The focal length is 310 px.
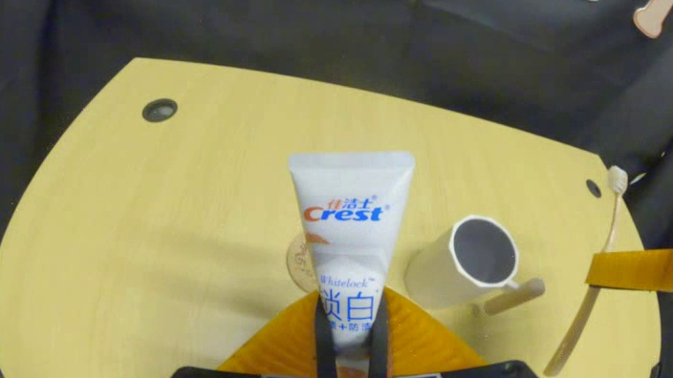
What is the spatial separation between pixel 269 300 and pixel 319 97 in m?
0.41

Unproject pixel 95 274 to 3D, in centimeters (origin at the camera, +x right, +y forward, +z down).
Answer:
(-27.9, 25.7, 12.3)

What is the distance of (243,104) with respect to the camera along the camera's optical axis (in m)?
0.48

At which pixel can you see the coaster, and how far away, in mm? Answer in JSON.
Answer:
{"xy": [302, 262], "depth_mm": 347}

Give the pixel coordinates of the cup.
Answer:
(465,262)

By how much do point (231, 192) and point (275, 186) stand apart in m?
0.06

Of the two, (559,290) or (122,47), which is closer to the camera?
(559,290)

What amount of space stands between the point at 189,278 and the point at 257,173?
18.6 cm

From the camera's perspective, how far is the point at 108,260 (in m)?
0.27

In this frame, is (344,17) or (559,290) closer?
(559,290)

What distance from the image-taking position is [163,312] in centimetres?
26.4

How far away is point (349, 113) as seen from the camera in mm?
533

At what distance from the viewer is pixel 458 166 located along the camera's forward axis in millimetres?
508

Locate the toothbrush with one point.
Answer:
(575, 332)

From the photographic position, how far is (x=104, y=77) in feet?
2.03

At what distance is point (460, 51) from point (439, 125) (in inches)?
8.84

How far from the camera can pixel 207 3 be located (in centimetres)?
51.2

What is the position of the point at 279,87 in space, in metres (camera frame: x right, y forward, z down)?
(-0.108, 0.533, -0.216)

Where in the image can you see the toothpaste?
(350, 234)

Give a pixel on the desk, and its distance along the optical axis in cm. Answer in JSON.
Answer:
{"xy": [159, 243], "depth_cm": 31.0}

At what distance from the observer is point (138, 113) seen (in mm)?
410

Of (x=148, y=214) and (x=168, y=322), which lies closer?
(x=168, y=322)
